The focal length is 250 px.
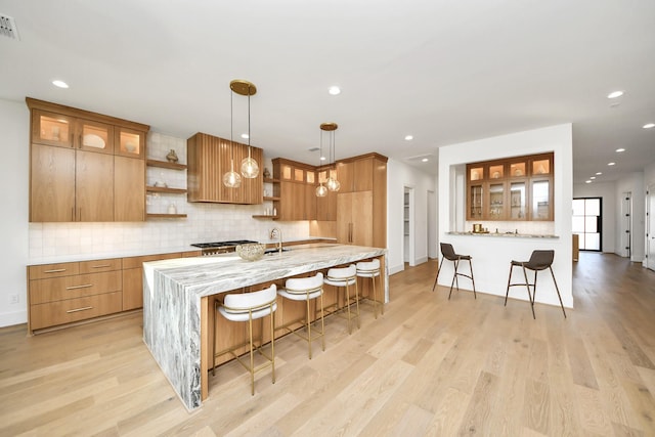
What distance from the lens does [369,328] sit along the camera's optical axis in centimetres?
296

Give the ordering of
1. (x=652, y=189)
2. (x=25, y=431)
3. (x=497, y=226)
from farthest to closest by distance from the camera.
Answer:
1. (x=652, y=189)
2. (x=497, y=226)
3. (x=25, y=431)

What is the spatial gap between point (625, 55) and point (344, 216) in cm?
436

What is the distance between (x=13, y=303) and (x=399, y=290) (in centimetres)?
525

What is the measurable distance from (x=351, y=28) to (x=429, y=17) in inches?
20.9

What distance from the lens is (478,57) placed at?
83.4 inches

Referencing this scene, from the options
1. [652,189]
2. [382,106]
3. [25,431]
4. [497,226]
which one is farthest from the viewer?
[652,189]

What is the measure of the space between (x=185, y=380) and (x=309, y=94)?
9.19ft

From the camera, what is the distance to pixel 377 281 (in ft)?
12.3

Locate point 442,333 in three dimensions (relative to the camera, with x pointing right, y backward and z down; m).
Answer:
(1.30, -2.82, 1.30)

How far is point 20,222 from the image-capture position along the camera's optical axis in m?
3.01

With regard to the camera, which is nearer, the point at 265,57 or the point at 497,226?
the point at 265,57

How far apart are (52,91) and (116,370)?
292 centimetres

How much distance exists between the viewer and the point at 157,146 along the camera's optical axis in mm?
3998

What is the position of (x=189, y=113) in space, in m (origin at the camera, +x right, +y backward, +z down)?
(-1.77, -3.21, -1.36)

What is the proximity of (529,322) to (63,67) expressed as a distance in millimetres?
5618

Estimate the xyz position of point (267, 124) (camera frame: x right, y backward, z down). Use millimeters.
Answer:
(-870, -3633, -1369)

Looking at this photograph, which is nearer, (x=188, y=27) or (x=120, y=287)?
(x=188, y=27)

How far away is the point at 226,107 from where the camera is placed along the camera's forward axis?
307 cm

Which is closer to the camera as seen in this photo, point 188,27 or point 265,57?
point 188,27

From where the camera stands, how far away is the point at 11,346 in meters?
2.49

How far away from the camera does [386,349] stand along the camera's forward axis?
248cm

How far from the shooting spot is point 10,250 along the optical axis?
2965 mm
